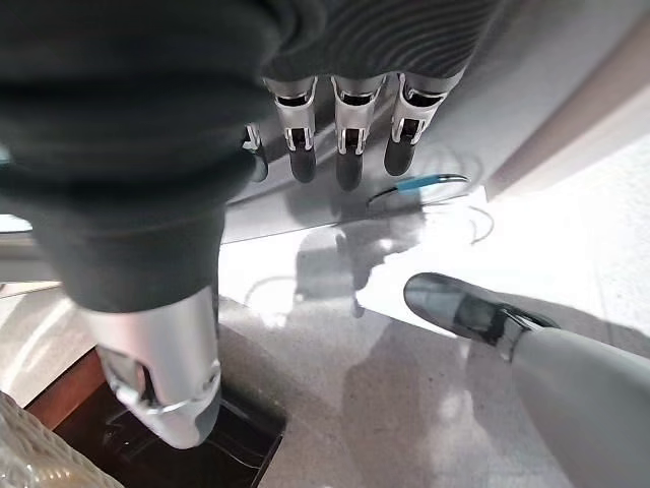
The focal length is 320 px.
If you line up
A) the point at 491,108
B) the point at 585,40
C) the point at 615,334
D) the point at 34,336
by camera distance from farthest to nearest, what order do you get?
the point at 34,336 → the point at 615,334 → the point at 491,108 → the point at 585,40

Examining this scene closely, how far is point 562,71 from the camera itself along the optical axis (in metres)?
0.177

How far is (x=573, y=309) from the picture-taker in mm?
464

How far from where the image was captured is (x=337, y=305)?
21.89 inches

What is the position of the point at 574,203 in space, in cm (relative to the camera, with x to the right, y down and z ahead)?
(39.4, -8.2, 47.9)

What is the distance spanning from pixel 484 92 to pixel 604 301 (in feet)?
1.433

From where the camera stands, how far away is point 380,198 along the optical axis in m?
0.440

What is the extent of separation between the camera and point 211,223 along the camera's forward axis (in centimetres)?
6.3

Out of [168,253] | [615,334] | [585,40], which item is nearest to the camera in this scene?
[168,253]

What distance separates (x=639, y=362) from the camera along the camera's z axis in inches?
7.05

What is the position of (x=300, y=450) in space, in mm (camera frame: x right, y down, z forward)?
(-15, 318, 535)

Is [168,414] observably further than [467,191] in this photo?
No

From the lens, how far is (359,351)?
53.7 centimetres

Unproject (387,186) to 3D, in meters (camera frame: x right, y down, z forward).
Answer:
(0.091, -0.084, 0.373)

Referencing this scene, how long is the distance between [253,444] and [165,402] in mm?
528

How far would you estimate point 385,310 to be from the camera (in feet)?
1.757

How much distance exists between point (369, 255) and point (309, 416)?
0.289m

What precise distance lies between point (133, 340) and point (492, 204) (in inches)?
21.91

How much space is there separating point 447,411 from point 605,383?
0.360 m

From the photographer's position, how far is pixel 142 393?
0.077 metres

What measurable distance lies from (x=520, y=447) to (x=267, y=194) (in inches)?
19.83

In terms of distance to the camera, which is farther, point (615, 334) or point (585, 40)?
point (615, 334)

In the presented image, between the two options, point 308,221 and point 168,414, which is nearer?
point 168,414
